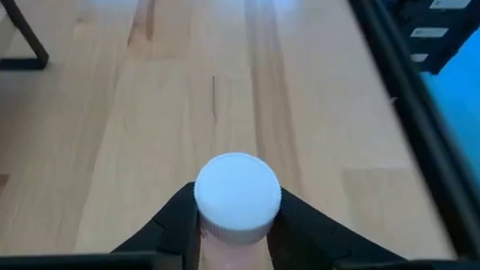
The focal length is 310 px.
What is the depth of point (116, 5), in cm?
26.7
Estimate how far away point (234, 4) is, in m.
0.27
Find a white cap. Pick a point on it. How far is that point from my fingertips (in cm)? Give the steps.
Where the fingertips would meet: pixel (237, 201), depth ≈ 11.0 cm
White cap: pixel (237, 186), depth ≈ 9.3 cm
Ahead = object depth − fingertip depth = 9.3 − 11.0 = -1.7 cm
Right of the fingertips ≈ -0.2 cm
Down from the fingertips ≈ -0.7 cm
Total distance = √(ahead² + right² + down²) = √((-1.7)² + (-0.2)² + (-0.7)²) = 1.8 cm
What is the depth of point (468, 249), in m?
0.15
